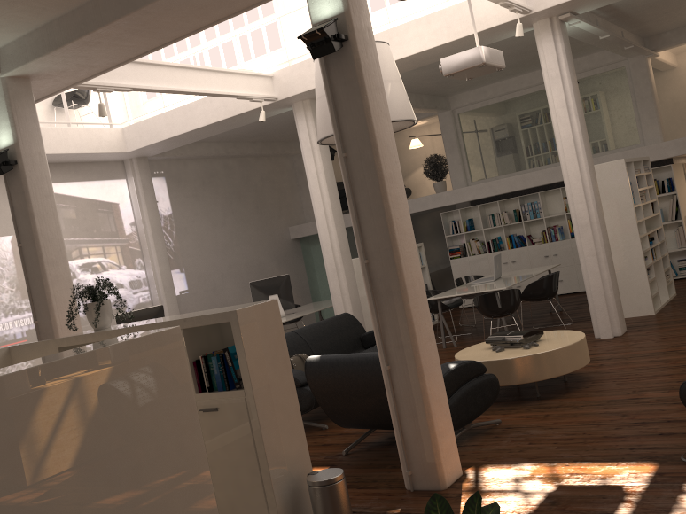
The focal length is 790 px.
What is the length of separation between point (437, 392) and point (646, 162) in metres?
9.94

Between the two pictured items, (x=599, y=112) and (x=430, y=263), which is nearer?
(x=599, y=112)

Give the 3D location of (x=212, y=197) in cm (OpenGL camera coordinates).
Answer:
(-326, 149, -1960)

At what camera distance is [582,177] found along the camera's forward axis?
12.1 meters

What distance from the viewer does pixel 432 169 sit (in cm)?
2100

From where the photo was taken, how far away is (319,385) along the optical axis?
27.3ft

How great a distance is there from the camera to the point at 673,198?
16937 mm

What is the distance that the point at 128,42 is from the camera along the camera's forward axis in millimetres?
8962

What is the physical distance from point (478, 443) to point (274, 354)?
2.65 meters

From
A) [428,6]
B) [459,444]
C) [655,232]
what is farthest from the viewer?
[655,232]

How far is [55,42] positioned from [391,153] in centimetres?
430

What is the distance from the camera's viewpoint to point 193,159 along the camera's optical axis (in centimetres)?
1926

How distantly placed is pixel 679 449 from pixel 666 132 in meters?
16.2

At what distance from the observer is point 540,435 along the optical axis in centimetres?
781

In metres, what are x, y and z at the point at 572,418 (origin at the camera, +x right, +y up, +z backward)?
(2.38, -1.68, -8.16)

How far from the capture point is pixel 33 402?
15.1ft

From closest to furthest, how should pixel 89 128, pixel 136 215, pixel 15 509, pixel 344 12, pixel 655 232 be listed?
pixel 15 509 < pixel 344 12 < pixel 655 232 < pixel 89 128 < pixel 136 215

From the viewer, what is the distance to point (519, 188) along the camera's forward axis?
18288 mm

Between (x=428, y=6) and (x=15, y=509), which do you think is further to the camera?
(x=428, y=6)

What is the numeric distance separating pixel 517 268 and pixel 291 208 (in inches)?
266

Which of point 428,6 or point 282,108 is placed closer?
point 428,6

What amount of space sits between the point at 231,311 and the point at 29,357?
2.71 m

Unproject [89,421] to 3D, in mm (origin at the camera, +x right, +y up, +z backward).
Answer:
(-1585, -1029, -4915)
